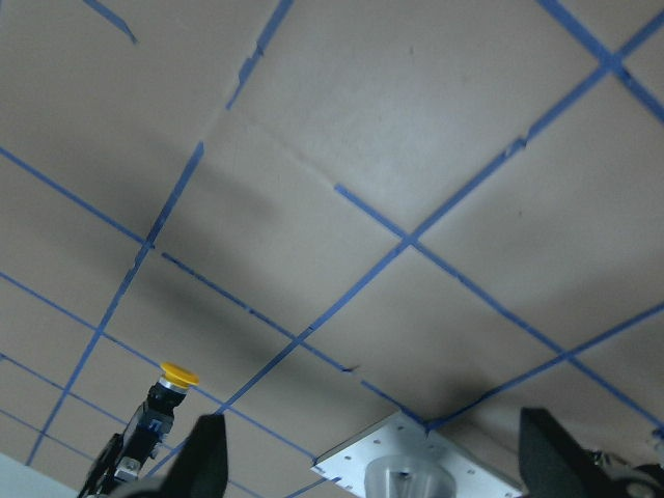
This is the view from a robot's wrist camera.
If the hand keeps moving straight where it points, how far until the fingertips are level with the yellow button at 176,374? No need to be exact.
36 centimeters
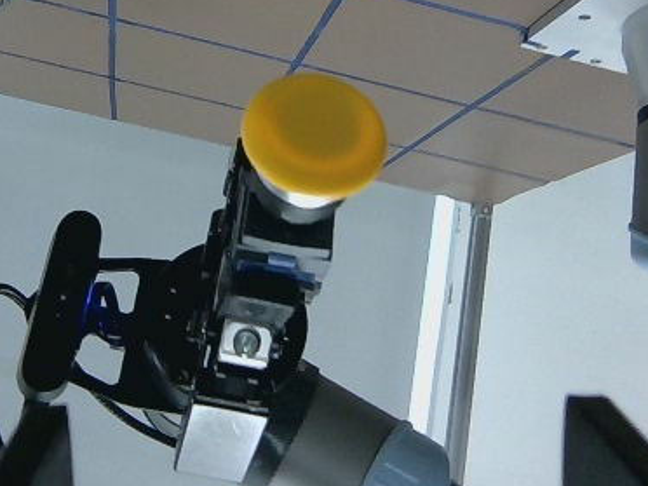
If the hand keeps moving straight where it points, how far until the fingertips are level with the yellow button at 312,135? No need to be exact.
16 centimeters
